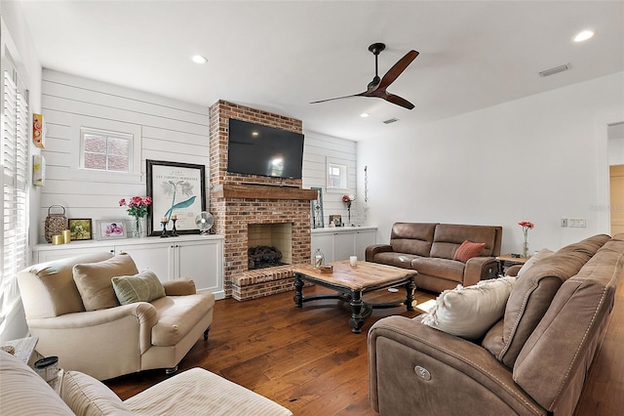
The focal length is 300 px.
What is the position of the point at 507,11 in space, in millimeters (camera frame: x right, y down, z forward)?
(1526, -1534, 2320)

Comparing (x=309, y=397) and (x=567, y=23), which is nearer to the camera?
(x=309, y=397)

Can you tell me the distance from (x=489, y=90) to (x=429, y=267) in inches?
96.1

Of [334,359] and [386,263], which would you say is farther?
[386,263]

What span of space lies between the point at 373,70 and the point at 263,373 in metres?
3.11

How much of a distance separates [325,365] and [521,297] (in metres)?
1.55

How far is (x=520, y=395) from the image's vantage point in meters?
1.15

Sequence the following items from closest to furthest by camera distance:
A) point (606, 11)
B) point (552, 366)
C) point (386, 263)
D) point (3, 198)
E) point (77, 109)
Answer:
point (552, 366) < point (3, 198) < point (606, 11) < point (77, 109) < point (386, 263)

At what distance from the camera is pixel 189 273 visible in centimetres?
375

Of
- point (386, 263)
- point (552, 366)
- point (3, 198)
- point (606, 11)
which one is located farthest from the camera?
point (386, 263)

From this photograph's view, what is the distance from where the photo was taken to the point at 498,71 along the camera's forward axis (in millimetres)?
3316

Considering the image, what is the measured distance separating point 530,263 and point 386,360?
1.10 metres

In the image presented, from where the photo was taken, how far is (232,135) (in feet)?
13.8

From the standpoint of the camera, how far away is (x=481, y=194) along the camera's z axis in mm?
4590

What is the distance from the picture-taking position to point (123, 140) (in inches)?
146

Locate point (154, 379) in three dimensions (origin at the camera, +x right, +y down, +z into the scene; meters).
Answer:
(-1.12, 1.22, 2.12)

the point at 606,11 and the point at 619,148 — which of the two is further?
the point at 619,148

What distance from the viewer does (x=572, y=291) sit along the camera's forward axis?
3.60 ft

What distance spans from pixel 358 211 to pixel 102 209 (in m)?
4.55

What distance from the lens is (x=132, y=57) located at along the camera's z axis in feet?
9.76

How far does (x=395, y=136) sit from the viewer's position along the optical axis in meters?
5.78

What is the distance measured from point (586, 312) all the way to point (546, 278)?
0.18 metres

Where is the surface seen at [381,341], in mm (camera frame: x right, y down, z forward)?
(379, 723, 1615)
